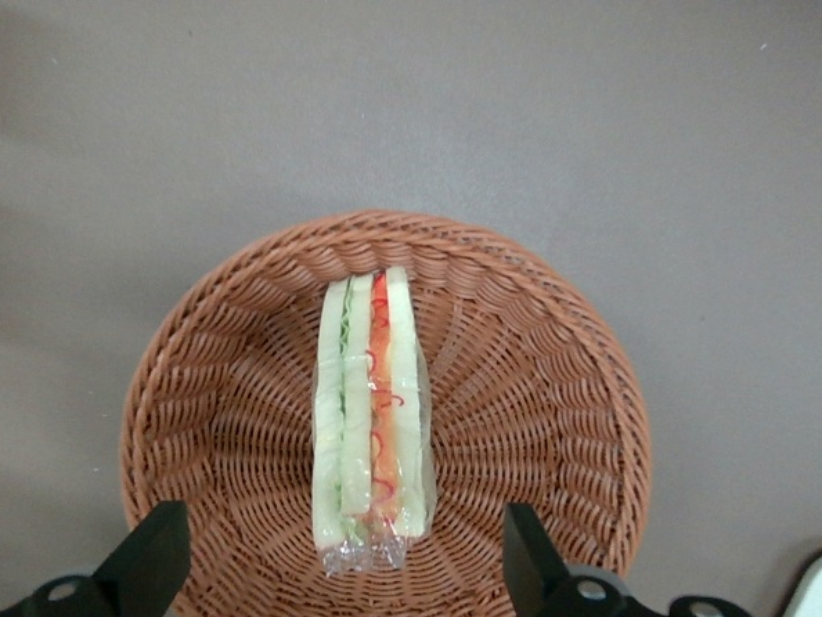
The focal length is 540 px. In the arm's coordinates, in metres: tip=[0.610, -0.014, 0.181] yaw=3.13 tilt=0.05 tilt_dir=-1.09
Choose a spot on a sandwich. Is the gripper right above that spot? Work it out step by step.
Sandwich: pixel (372, 415)
Going straight down, the gripper lands at: (364, 437)
Error right in the picture: about 0.003 m
Error up in the picture: about 0.007 m
Picture right, in the arm's axes = (cos(yaw), sin(yaw)) = (cos(3.13), sin(3.13)) = (-1.000, 0.012)
Picture up, in the arm's axes = (-sin(yaw), cos(yaw)) = (-0.012, -1.000)
Move = error right * picture right + error up * picture up = 0.003 * (-1.000, 0.012) + 0.007 * (-0.012, -1.000) = (-0.003, -0.007) m
New position = tip + move = (0.610, -0.014) + (-0.003, -0.007) = (0.607, -0.021) m
Distance to move = sqrt((-0.003)^2 + (-0.007)^2) = 0.008 m
Lined up (within 0.02 m)? 0.008 < 0.02, so yes
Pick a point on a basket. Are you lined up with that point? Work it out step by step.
Basket: pixel (552, 415)
Going straight down, the gripper lands at: (364, 437)
Error right in the picture: about 0.110 m
Error up in the picture: about -0.018 m, ignoring height (the point only appears above the landing spot because of the viewpoint)
Picture right, in the arm's axes = (cos(yaw), sin(yaw)) = (cos(3.13), sin(3.13)) = (-1.000, 0.012)
Picture up, in the arm's axes = (-sin(yaw), cos(yaw)) = (-0.012, -1.000)
Move = error right * picture right + error up * picture up = 0.110 * (-1.000, 0.012) + (-0.018) * (-0.012, -1.000) = (-0.110, 0.019) m
New position = tip + move = (0.610, -0.014) + (-0.110, 0.019) = (0.500, 0.005) m
Distance to move = sqrt((-0.110)^2 + 0.019^2) = 0.112 m
Lined up (within 0.02 m)? 0.112 >= 0.02, so no
